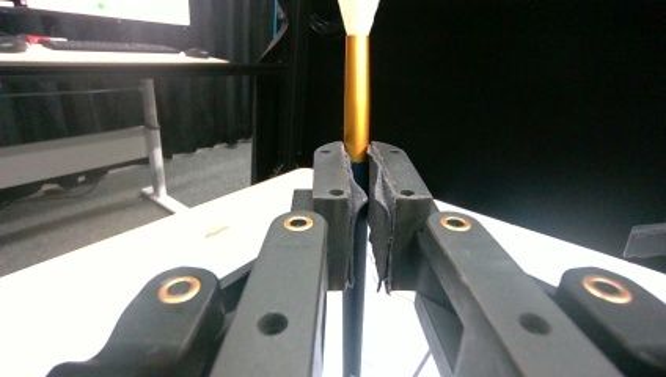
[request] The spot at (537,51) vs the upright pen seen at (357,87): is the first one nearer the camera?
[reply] No.
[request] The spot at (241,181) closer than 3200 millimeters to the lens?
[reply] Yes.
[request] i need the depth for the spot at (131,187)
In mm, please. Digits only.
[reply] 1892
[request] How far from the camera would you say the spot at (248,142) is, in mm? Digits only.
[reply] 2769
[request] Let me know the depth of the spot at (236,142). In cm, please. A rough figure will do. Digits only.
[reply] 268
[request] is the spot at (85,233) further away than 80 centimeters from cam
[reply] Yes.
